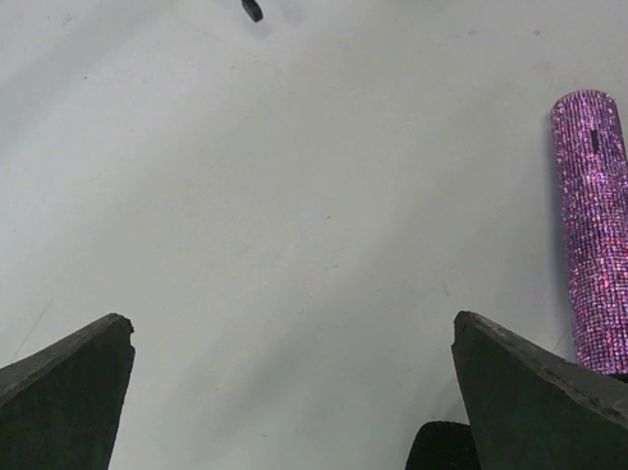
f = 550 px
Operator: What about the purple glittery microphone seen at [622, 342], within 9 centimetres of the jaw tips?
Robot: no
